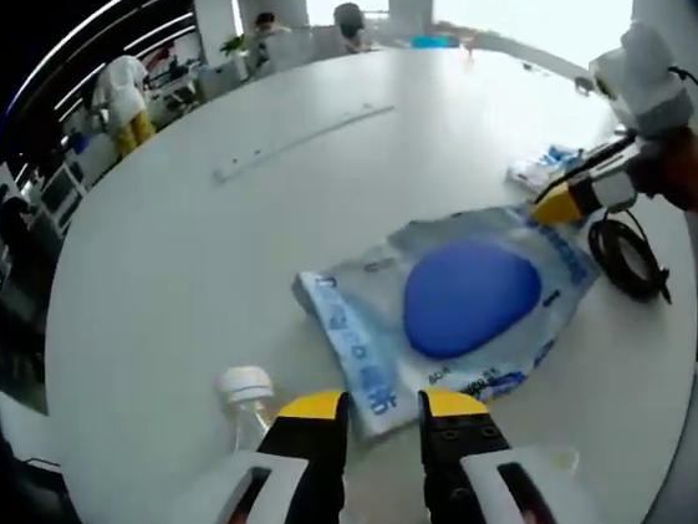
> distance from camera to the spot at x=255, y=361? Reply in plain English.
Along the camera's viewing axis, the spot at x=255, y=361 is 16.2 centimeters out.
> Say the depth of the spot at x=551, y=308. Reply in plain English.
The camera sees the spot at x=551, y=308 at a depth of 14.8 centimeters.
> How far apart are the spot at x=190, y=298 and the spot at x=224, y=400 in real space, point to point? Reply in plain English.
The spot at x=224, y=400 lies at a distance from the spot at x=190, y=298 of about 12.4 centimeters.
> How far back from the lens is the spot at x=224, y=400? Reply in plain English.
In this image, the depth of the spot at x=224, y=400 is roughly 10.9 centimeters.
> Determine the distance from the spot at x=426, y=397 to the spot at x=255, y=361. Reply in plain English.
The direct distance between the spot at x=426, y=397 and the spot at x=255, y=361 works out to 11.7 centimeters.
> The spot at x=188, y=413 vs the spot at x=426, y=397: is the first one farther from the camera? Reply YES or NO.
YES
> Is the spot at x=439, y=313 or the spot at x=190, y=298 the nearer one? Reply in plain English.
Of the spot at x=439, y=313 and the spot at x=190, y=298, the shallower in depth is the spot at x=439, y=313.
